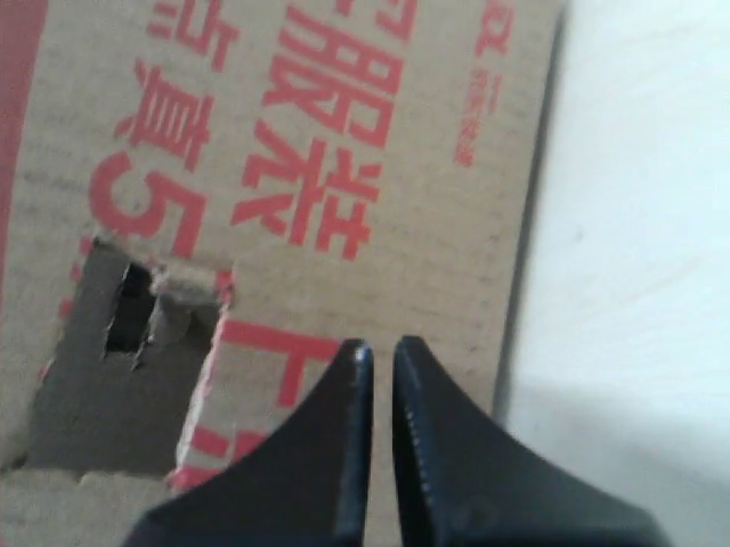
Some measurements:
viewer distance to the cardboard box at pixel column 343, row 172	13.0 cm
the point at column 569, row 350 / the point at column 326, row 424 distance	7.9 cm
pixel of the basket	not in this picture
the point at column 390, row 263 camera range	13.4 cm
